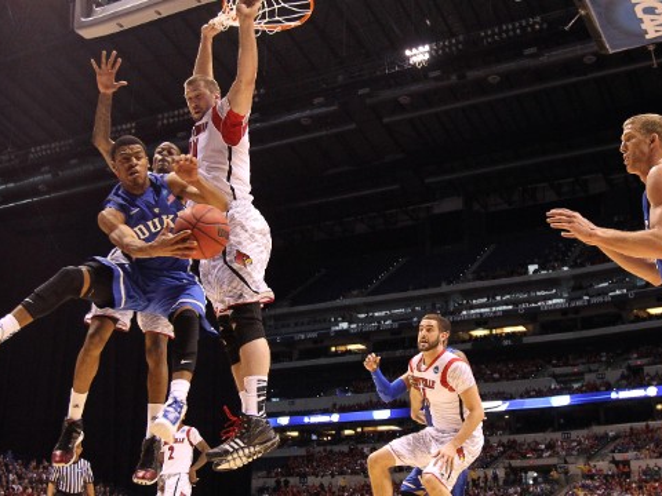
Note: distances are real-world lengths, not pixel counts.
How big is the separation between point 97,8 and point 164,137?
19.4 meters

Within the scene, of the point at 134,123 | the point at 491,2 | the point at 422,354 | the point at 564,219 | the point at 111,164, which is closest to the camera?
the point at 564,219

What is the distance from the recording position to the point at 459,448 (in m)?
7.28

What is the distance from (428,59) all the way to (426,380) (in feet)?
54.6

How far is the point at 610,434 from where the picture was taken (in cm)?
3049

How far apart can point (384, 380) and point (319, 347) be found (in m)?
34.2

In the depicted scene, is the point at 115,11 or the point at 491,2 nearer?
the point at 115,11

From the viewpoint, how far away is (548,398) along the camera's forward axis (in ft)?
104

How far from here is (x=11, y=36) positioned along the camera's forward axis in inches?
926

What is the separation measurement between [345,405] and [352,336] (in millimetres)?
3560

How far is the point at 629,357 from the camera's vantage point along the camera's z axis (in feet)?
112

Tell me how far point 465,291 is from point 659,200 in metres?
33.1

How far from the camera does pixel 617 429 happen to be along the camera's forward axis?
3080cm

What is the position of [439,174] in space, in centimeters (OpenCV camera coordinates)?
(452, -309, 3503)

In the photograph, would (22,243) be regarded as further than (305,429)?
No

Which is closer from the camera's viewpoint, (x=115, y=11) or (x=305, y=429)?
(x=115, y=11)

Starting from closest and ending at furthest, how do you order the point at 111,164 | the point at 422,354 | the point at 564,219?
the point at 564,219
the point at 111,164
the point at 422,354

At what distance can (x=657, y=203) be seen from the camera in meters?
4.31

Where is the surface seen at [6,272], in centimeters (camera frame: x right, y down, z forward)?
(-883, 66, 2231)

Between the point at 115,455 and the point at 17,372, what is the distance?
172 inches

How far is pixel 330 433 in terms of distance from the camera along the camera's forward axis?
135 feet

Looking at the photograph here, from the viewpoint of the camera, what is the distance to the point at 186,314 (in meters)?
5.26

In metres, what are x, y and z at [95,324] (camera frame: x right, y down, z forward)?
(-1.58, 0.51, 5.54)
